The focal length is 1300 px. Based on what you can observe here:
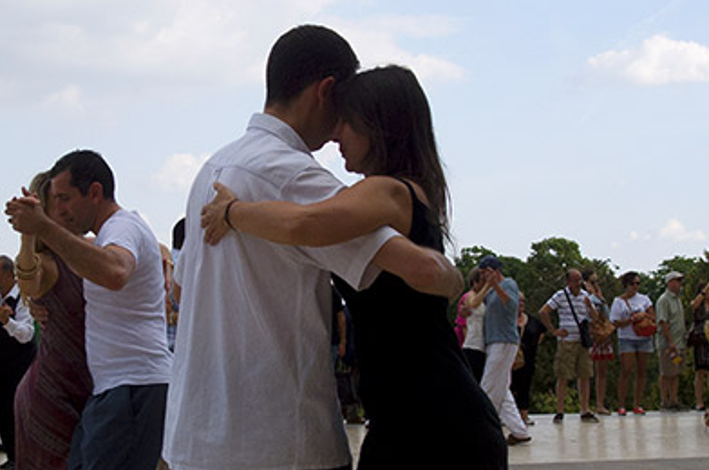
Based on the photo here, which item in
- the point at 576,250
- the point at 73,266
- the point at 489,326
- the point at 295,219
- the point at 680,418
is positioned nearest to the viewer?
the point at 295,219

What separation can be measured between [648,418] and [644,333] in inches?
40.5

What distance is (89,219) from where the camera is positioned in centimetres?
432

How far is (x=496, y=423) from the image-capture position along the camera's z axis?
9.26 feet

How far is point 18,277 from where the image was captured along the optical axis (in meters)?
4.12

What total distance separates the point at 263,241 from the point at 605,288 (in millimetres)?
67059

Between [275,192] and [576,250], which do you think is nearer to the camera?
[275,192]

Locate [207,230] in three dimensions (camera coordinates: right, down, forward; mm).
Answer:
(-321, -10, 2813)

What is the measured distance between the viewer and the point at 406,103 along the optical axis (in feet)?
9.36

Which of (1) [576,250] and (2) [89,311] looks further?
(1) [576,250]

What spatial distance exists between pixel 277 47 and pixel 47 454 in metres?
1.92

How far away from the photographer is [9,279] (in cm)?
934

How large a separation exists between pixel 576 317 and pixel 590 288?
0.95 m

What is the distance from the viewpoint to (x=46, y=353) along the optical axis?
4348mm

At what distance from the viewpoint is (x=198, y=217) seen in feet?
9.79

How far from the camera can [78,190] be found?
430 cm

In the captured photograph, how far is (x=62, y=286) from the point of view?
14.2 feet

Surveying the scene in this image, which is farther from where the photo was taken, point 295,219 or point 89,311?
point 89,311

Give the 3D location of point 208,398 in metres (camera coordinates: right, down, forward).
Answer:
(-0.33, 0.37, 2.89)

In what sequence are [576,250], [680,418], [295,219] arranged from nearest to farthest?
[295,219], [680,418], [576,250]

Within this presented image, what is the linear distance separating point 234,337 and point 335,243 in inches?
14.9

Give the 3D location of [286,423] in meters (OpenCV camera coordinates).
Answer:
(-0.15, 0.41, 2.81)

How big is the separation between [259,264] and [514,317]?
9.20 m
